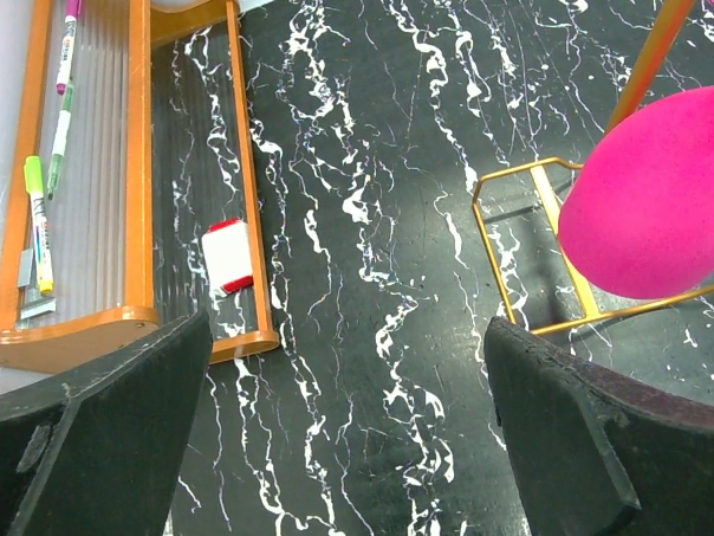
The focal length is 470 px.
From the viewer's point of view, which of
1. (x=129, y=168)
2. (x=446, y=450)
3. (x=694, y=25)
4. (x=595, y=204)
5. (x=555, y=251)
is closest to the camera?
(x=595, y=204)

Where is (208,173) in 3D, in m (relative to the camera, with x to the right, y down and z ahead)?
(-0.181, -0.115, 0.562)

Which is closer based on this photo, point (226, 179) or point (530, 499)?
point (530, 499)

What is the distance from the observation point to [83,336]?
1.109 ft

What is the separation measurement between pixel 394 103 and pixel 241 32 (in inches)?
10.09

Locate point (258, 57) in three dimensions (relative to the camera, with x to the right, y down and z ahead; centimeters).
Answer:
(-13.0, -27.7, 60.4)

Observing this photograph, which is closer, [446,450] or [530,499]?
[530,499]

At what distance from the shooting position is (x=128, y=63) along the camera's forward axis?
0.438 meters

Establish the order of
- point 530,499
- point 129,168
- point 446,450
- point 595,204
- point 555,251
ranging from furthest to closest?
point 555,251, point 446,450, point 129,168, point 595,204, point 530,499

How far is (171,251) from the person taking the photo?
540mm

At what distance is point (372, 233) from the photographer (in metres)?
0.491

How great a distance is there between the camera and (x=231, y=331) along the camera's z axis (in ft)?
1.611

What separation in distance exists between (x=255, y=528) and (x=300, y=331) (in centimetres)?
18.7

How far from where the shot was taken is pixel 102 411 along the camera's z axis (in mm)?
85

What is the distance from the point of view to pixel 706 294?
404 millimetres

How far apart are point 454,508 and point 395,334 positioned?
0.523 feet

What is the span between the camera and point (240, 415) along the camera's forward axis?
46.3cm

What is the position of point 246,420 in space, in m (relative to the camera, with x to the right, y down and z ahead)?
(-0.110, 0.152, 0.460)

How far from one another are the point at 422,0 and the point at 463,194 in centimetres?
27.5

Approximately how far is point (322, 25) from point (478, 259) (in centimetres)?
37.5

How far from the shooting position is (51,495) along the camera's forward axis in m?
0.071

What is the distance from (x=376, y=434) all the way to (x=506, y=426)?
32.2 cm

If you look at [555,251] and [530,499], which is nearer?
[530,499]
